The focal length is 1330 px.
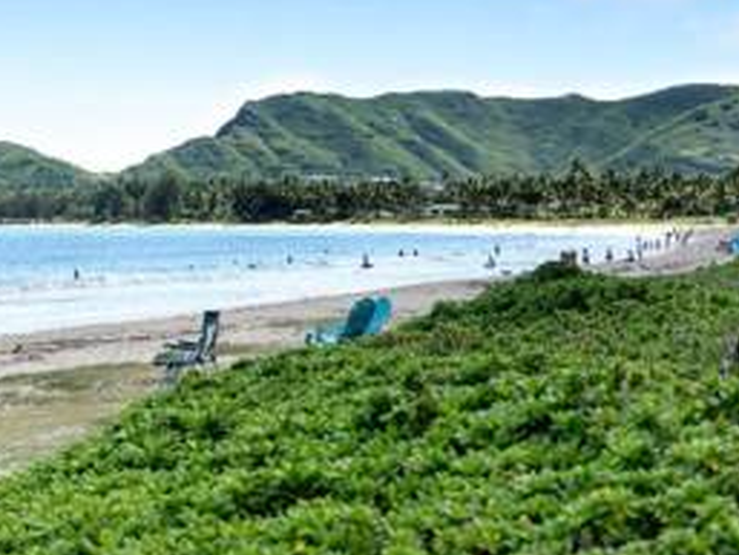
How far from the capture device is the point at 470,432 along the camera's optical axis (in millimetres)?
10384

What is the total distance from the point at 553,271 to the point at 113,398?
29.8 feet

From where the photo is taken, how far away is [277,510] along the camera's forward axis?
950 centimetres

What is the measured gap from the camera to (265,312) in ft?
179

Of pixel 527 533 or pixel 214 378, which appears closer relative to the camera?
pixel 527 533

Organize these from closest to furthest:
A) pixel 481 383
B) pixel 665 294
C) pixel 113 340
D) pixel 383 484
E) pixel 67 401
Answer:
pixel 383 484 → pixel 481 383 → pixel 665 294 → pixel 67 401 → pixel 113 340

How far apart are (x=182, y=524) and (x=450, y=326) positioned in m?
7.61

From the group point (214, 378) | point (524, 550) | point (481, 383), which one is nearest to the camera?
point (524, 550)

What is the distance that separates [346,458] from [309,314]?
42.3 m

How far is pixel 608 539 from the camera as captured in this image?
791 cm

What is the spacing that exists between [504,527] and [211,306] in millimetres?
54692

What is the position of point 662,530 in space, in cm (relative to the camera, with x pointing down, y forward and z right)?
(147, 792, 169)

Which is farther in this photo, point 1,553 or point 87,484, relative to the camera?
point 87,484

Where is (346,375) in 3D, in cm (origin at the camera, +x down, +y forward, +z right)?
(96, 1312, -23)

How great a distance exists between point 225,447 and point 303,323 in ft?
119

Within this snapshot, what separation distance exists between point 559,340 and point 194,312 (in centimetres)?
4612

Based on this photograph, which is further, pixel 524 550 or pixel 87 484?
pixel 87 484

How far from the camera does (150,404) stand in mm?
13574

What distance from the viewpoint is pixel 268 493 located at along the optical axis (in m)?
9.72

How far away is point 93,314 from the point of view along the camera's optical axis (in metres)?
59.7

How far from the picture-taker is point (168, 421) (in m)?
12.5

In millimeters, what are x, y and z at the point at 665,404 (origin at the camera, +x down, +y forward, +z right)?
(928, 10016, 2155)

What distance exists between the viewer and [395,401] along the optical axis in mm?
11336
